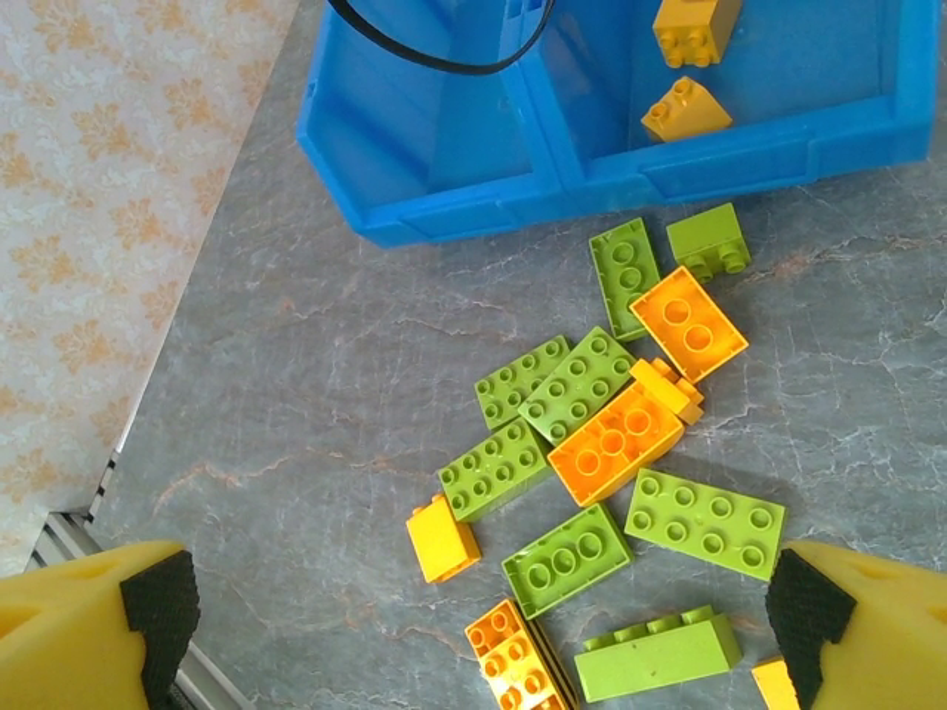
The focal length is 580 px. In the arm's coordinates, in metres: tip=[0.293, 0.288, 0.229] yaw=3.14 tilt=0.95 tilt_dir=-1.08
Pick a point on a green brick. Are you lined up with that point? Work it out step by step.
Green brick: at (718, 525)
Going straight down, the gripper lands at: (730, 561)
Gap right in the picture ≈ -0.003 m
Gap up in the picture ≈ 0.014 m
Picture right, in the arm's axes = (cos(yaw), sin(yaw)) = (cos(3.14), sin(3.14)) = (-1.000, 0.002)
Picture up, in the arm's axes = (-sin(yaw), cos(yaw)) = (-0.002, -1.000)
Move = gap right × picture right + gap up × picture up = -0.003 × (-1.000, 0.002) + 0.014 × (-0.002, -1.000) = (0.003, -0.014) m
Goal = tip + move = (0.293, 0.288) + (0.003, -0.014) = (0.296, 0.274) m
Distance to move = √(0.003² + (-0.014)²) = 0.014 m
Lined up (within 0.02 m)? 0.014 < 0.02, so yes
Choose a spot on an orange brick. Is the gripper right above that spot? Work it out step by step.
Orange brick: at (637, 429)
Going straight down, the gripper lands at: (730, 561)
Gap right in the picture ≈ -0.034 m
Gap up in the picture ≈ 0.060 m
Picture right, in the arm's axes = (cos(yaw), sin(yaw)) = (cos(3.14), sin(3.14)) = (-1.000, 0.002)
Picture up, in the arm's axes = (-sin(yaw), cos(yaw)) = (-0.002, -1.000)
Move = gap right × picture right + gap up × picture up = -0.034 × (-1.000, 0.002) + 0.060 × (-0.002, -1.000) = (0.034, -0.060) m
Goal = tip + move = (0.293, 0.288) + (0.034, -0.060) = (0.327, 0.228) m
Distance to move = √(0.034² + (-0.060)²) = 0.069 m
Lined up (within 0.02 m)? 0.069 ≥ 0.02, so no
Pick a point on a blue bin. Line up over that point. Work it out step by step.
Blue bin: at (425, 156)
Going straight down, the gripper lands at: (730, 561)
Gap right in the picture ≈ -0.173 m
Gap up in the picture ≈ 0.283 m
Picture right, in the arm's axes = (cos(yaw), sin(yaw)) = (cos(3.14), sin(3.14)) = (-1.000, 0.002)
Picture up, in the arm's axes = (-sin(yaw), cos(yaw)) = (-0.002, -1.000)
Move = gap right × picture right + gap up × picture up = -0.173 × (-1.000, 0.002) + 0.283 × (-0.002, -1.000) = (0.172, -0.283) m
Goal = tip + move = (0.293, 0.288) + (0.172, -0.283) = (0.465, 0.005) m
Distance to move = √(0.172² + (-0.283)²) = 0.331 m
Lined up already (within 0.02 m)? 0.331 ≥ 0.02, so no
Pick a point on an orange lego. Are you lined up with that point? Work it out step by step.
Orange lego: at (678, 314)
Going straight down, the gripper lands at: (730, 561)
Gap right in the picture ≈ -0.006 m
Gap up in the picture ≈ 0.110 m
Picture right, in the arm's axes = (cos(yaw), sin(yaw)) = (cos(3.14), sin(3.14)) = (-1.000, 0.002)
Picture up, in the arm's axes = (-sin(yaw), cos(yaw)) = (-0.002, -1.000)
Move = gap right × picture right + gap up × picture up = -0.006 × (-1.000, 0.002) + 0.110 × (-0.002, -1.000) = (0.006, -0.110) m
Goal = tip + move = (0.293, 0.288) + (0.006, -0.110) = (0.299, 0.178) m
Distance to move = √(0.006² + (-0.110)²) = 0.110 m
Lined up (within 0.02 m)? 0.110 ≥ 0.02, so no
